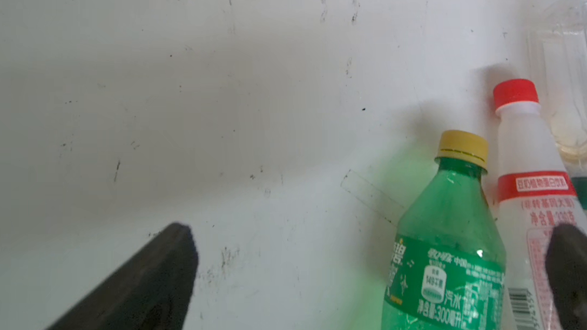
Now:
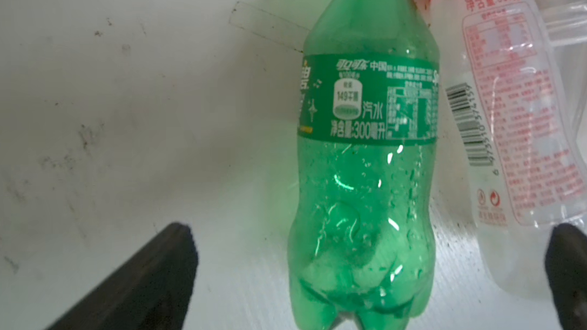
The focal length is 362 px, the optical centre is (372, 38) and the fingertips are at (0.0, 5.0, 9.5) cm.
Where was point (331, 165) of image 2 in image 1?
out of view
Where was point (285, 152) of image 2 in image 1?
[367, 309]
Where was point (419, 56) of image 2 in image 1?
[491, 259]
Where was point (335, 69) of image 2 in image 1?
[426, 256]
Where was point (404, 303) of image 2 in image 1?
out of view
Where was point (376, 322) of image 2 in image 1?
out of view
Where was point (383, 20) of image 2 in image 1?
[463, 220]
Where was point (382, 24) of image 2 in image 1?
[463, 224]
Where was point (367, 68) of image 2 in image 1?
[451, 262]
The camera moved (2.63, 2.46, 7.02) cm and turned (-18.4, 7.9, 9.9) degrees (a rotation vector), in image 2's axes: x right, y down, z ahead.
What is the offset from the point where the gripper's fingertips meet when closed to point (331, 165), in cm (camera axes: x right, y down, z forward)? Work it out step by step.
In image 1: out of view, so can't triangulate
Depth by eye ≈ 13.5 cm
Right of the camera ≈ -1.5 cm
Down from the camera ≈ 4.4 cm
Offset = (right, down, depth) - fingertips = (-1.5, 4.4, 13.5) - (0.0, 5.0, 9.5) = (-1.5, -0.6, 4.0) cm
Between the fingers? no
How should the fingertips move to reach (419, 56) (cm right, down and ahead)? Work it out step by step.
In image 1: (491, 259)
Lens distortion: small, but non-square pixels can throw off triangulation
Depth by eye ≈ 14.4 cm
Right of the camera = (x - centre x) × depth / focal length = (419 - 372) × 14.4 / 362 = 1.9 cm
Down from the camera = (y - centre y) × depth / focal length = (56 - 38) × 14.4 / 362 = 0.7 cm
Offset = (right, down, depth) - fingertips = (1.9, 0.7, 14.4) - (0.0, 5.0, 9.5) = (1.9, -4.3, 4.9) cm
Between the fingers? no
